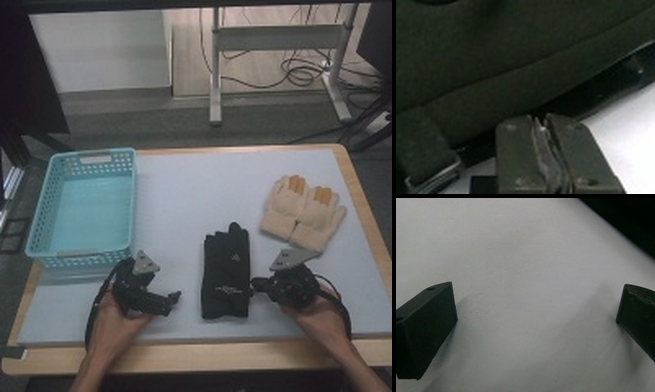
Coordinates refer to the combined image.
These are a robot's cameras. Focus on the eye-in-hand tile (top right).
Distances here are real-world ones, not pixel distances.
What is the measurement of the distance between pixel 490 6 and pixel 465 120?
2.7 cm

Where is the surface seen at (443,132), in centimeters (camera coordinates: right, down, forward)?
(-1.7, 0.7, 9.0)

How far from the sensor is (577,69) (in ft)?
0.321

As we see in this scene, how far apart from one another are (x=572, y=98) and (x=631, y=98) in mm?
34

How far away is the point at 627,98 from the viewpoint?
0.450ft

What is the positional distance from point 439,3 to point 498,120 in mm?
31

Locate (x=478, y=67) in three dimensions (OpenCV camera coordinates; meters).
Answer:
(-0.010, -0.006, 0.095)

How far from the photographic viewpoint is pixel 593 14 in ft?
0.335

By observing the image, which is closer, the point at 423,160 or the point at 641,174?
the point at 423,160

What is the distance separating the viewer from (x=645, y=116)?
134 millimetres

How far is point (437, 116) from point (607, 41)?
0.134ft

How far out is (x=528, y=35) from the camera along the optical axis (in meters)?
0.099

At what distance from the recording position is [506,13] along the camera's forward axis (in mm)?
101

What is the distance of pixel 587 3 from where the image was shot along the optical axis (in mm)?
104

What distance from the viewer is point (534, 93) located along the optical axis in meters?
0.095
